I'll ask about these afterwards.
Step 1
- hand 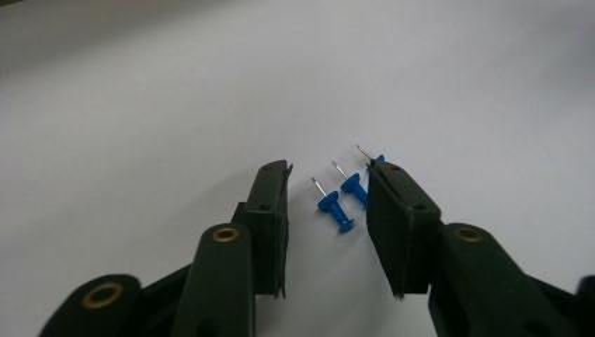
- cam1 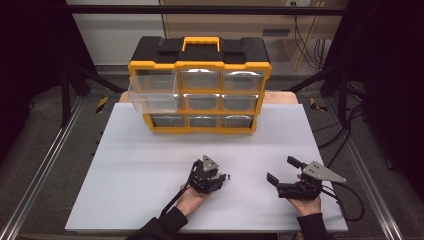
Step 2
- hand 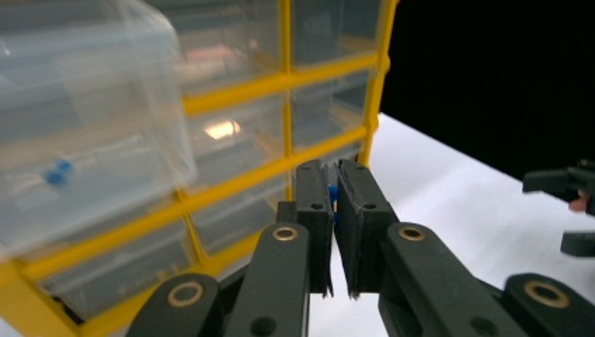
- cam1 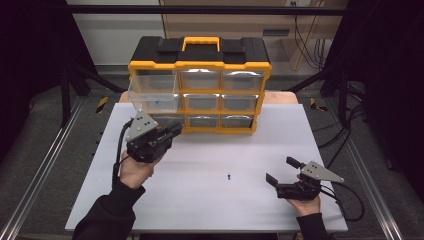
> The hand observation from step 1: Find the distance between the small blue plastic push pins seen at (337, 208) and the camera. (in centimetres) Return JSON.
{"value_cm": 11}
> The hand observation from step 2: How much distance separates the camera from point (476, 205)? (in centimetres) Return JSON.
{"value_cm": 44}
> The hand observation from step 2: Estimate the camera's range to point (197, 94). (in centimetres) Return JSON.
{"value_cm": 24}
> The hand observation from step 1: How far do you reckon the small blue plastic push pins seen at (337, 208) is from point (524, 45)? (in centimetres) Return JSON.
{"value_cm": 16}
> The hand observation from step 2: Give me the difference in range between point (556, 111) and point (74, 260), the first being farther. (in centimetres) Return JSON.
{"value_cm": 62}
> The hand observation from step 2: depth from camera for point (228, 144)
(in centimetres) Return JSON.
{"value_cm": 28}
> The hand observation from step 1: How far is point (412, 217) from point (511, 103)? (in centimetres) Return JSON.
{"value_cm": 12}
